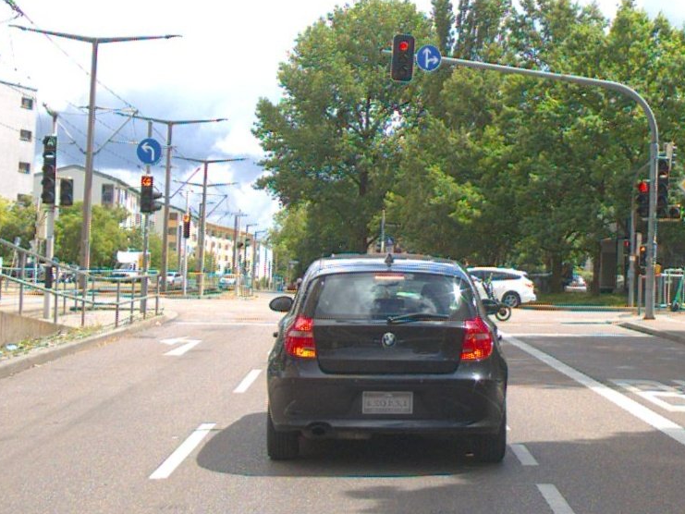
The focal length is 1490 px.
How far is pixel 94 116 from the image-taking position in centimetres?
5865

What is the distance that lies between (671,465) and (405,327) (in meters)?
2.16

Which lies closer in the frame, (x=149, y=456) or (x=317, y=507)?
(x=317, y=507)

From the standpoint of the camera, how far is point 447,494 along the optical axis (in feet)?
30.3

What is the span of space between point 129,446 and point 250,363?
8.62 meters

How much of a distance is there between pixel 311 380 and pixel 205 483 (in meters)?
1.05

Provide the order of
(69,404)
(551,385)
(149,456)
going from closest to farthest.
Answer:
(149,456) → (69,404) → (551,385)

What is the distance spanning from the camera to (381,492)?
9.41 meters

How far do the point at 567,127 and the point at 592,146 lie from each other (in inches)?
183

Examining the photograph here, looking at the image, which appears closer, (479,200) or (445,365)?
(445,365)

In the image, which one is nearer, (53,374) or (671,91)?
(53,374)

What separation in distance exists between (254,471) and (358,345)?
107 cm

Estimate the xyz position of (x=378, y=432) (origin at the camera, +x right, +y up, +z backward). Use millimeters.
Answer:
(245, -1125, -10079)

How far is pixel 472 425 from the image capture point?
32.6 feet

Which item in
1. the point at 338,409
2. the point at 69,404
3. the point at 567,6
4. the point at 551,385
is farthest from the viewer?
the point at 567,6

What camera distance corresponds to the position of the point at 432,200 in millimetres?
73867

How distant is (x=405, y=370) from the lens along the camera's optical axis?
10.1m

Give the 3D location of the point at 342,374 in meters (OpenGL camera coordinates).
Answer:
(0.00, -0.75, -10.03)

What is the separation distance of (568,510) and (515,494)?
0.52 meters

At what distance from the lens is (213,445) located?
11.5 m

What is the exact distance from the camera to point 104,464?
1044 centimetres

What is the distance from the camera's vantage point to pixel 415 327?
33.0 feet

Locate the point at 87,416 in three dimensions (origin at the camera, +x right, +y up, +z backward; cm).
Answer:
(-225, -134, -1335)
